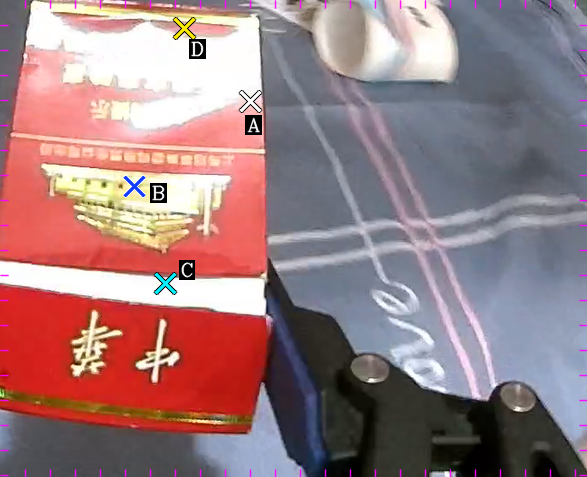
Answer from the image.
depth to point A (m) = 0.115
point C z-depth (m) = 0.104
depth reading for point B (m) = 0.105
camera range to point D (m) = 0.112
